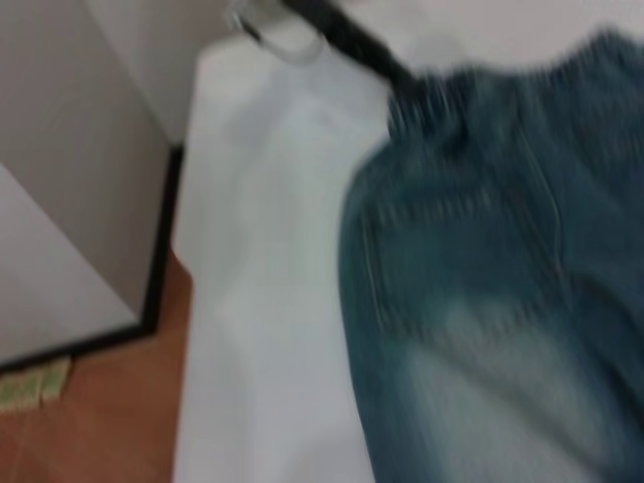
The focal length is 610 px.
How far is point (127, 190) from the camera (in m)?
1.498
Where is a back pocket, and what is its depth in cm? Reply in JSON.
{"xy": [459, 272], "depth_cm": 40.8}
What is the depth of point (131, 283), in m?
1.433
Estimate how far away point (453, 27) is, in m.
0.660
